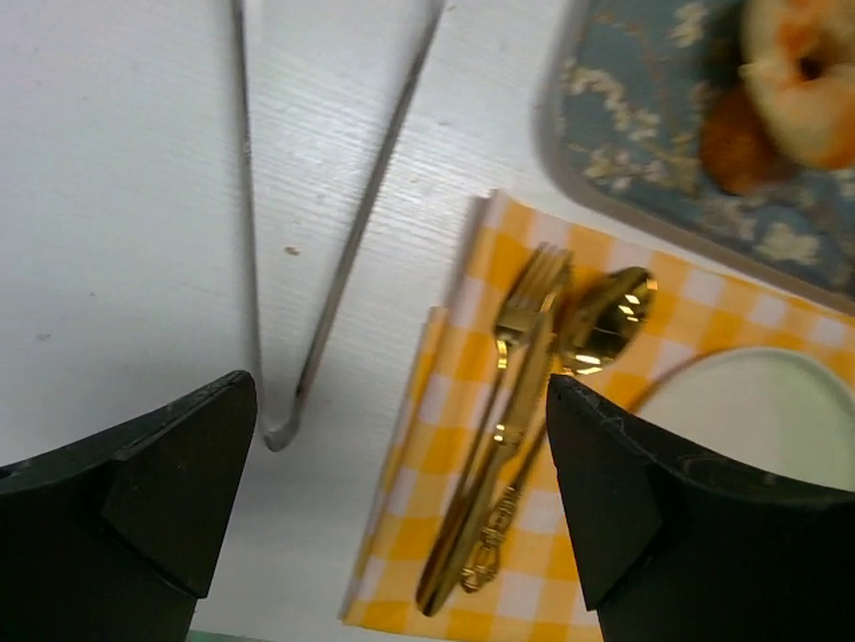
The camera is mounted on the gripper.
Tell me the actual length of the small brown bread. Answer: 5.3 cm
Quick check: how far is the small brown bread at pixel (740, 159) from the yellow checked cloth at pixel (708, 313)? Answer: 8.7 cm
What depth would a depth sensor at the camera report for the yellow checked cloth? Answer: 30.9 cm
